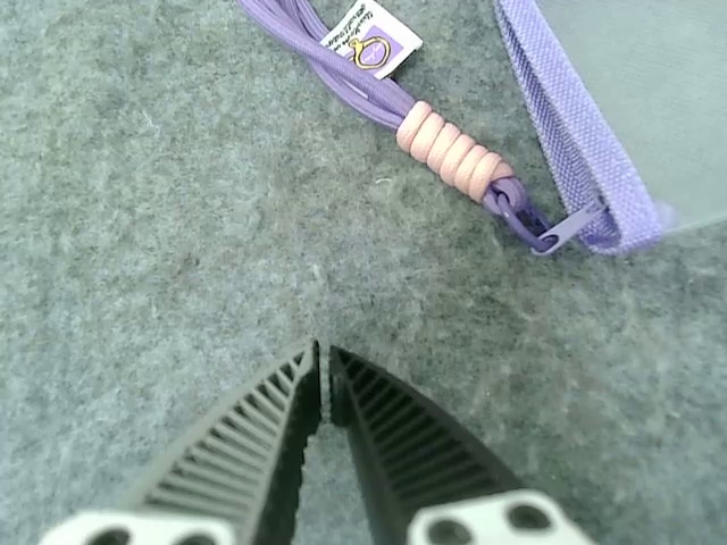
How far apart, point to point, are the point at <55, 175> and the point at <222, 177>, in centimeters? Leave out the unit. 5.0
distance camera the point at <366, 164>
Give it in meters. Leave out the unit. 0.157
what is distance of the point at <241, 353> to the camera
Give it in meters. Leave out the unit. 0.151
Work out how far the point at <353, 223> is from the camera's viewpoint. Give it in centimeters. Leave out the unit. 15.4
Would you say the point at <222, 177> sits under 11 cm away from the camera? No.
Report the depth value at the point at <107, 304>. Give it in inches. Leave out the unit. 6.0
